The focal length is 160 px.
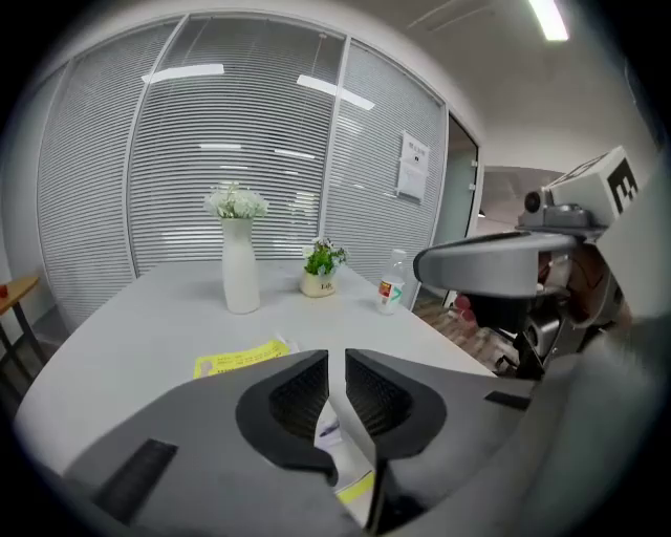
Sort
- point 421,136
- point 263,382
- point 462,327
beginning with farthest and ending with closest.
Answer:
point 462,327, point 421,136, point 263,382

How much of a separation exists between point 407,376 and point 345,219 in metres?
0.982

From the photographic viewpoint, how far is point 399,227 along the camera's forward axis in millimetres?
1192

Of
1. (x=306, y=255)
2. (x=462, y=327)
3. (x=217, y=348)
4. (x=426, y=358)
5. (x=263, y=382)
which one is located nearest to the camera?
(x=263, y=382)

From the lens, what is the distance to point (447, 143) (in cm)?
108.7

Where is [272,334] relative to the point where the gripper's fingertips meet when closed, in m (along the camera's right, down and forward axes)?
(-0.153, 0.091, 0.212)

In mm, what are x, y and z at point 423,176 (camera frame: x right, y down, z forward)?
(711, -768, 1102)

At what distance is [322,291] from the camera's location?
1.659 ft

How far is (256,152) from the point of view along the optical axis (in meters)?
0.637

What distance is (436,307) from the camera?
2049 millimetres

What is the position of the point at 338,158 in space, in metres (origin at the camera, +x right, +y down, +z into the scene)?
(0.006, -0.651, 0.818)

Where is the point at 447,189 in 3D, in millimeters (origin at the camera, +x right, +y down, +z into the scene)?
(1532, -1117, 1798)

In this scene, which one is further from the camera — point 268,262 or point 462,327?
point 462,327

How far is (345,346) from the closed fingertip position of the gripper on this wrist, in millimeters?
235

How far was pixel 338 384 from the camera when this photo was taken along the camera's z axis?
22.7cm

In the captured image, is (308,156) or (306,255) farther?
(308,156)

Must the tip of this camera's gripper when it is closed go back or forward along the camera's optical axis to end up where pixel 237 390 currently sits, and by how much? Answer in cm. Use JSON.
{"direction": "back", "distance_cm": 6.2}

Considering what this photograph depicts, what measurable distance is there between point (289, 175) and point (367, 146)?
0.546 metres

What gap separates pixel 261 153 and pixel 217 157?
223 millimetres

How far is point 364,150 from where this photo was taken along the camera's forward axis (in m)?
0.860

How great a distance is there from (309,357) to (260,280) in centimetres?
56.5

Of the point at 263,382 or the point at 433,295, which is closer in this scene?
the point at 263,382

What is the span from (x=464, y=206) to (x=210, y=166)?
263.9cm

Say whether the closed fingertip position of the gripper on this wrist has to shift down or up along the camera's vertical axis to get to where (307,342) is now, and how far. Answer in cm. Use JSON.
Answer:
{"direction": "down", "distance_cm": 10.2}

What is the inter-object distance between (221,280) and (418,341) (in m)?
0.683

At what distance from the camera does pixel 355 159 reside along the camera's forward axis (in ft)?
2.828

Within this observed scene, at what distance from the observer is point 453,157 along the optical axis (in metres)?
1.635
